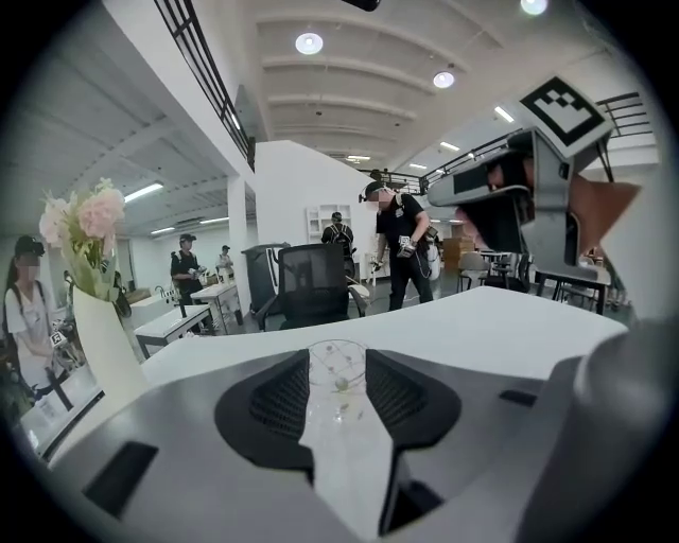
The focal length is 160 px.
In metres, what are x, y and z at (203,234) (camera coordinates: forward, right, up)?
(5.096, -5.271, 1.391)

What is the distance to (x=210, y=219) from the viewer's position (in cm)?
453.1

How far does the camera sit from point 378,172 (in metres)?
5.709

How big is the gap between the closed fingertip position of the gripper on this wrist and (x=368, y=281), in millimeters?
4299

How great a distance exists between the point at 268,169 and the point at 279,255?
3.380 m

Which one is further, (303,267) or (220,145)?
(220,145)

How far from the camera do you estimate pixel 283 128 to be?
5.320 metres

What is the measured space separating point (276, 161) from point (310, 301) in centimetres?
381.9

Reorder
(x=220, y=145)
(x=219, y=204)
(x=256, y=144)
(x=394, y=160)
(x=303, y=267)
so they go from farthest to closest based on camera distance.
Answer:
(x=394, y=160) → (x=219, y=204) → (x=256, y=144) → (x=220, y=145) → (x=303, y=267)

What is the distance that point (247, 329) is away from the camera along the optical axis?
7.408ft

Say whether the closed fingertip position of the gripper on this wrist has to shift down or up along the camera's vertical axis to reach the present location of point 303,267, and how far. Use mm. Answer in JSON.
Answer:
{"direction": "up", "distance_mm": 73}

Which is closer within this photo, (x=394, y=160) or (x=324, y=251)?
(x=324, y=251)

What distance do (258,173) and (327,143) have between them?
5.397m

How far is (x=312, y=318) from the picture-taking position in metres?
1.109

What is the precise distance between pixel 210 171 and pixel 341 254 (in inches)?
128.91

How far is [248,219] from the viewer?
17.137 feet

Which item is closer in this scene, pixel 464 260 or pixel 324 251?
pixel 324 251

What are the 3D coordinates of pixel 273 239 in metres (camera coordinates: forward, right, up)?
(3.550, -1.517, 0.731)

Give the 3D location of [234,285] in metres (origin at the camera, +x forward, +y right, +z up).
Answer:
(2.651, -1.901, -0.285)

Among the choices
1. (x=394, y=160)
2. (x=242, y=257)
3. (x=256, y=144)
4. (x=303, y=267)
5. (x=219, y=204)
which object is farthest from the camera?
(x=394, y=160)

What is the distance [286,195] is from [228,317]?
9.622 ft

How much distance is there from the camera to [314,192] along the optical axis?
3.543 m

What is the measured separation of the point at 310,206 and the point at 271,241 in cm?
123.1

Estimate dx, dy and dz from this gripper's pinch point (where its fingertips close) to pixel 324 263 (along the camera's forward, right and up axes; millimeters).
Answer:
(1083, -114, 105)

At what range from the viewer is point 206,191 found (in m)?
2.717

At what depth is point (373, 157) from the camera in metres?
8.079

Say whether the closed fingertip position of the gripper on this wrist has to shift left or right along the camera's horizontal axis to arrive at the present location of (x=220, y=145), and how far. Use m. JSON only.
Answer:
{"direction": "left", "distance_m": 1.614}
